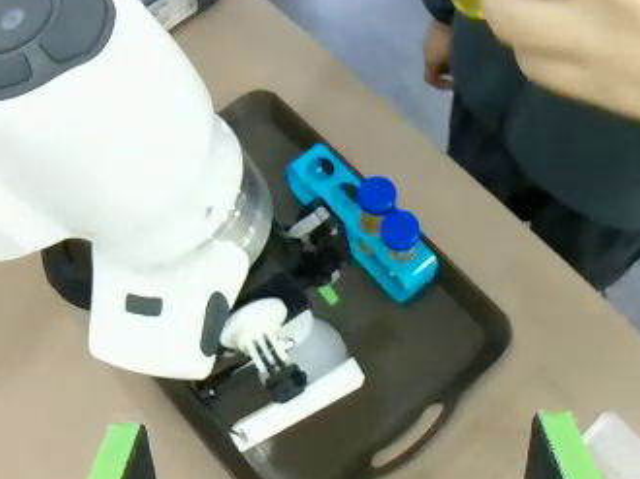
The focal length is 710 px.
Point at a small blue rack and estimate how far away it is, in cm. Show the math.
Pixel: (319, 173)
Edge pixels: (297, 158), (424, 286)
Size in pixels = √((424 − 297)² + (286 − 158)²) = 180 px
Real size ≈ 17.5 cm
Distance from the camera = focal length × real size / size in pixels = 710 × 17.5 / 180 = 69.0 cm
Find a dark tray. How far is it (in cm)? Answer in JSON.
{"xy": [427, 348], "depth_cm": 66.1}
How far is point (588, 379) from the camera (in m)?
0.64
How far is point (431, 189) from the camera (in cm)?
73.2
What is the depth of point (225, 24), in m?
0.84
